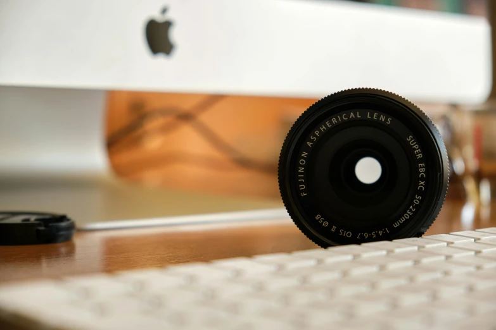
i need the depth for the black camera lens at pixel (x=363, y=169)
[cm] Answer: Roughly 38.8 cm from the viewpoint.
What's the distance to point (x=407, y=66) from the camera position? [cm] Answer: Roughly 55.9 cm from the viewpoint.
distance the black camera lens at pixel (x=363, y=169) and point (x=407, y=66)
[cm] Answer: Around 18.8 cm, point to point.
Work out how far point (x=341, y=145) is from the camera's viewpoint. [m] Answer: It's 0.386 m away.
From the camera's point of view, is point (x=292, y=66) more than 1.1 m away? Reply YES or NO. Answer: NO
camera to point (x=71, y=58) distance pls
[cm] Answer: It's roughly 44.9 cm from the lens.
